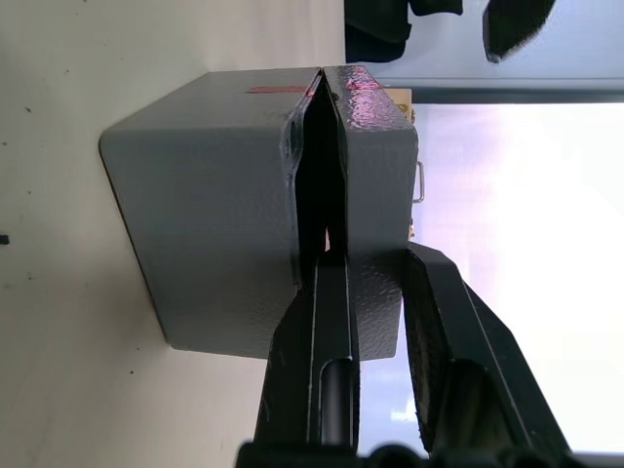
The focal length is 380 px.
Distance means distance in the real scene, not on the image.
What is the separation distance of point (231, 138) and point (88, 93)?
33 millimetres

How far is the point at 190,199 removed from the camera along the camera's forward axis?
8.6 centimetres

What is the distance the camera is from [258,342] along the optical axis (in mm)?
106

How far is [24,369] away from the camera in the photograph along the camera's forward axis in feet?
0.224

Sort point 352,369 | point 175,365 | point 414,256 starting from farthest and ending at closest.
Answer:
point 175,365 → point 414,256 → point 352,369

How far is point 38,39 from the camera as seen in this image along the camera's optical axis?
2.70 inches

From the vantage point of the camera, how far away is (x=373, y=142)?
0.079m

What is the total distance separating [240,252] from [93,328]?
0.121ft

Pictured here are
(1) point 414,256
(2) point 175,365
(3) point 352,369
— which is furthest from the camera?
(2) point 175,365

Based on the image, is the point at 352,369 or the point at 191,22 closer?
the point at 352,369

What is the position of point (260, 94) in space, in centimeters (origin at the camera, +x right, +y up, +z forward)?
(-1.3, 3.7, 10.4)

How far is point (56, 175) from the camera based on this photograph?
0.073m

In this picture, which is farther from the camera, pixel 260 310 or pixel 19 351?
pixel 260 310

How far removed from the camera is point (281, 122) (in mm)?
79

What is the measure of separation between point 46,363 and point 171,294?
34mm

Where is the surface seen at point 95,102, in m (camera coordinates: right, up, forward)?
(-0.047, 0.028, 0.083)

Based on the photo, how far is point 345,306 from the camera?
73mm

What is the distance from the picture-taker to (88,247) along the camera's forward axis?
0.083 meters

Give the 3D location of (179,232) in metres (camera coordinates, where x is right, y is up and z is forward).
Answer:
(-0.031, 0.000, 0.091)

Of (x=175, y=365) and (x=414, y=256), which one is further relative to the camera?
(x=175, y=365)

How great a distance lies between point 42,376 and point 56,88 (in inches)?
2.18
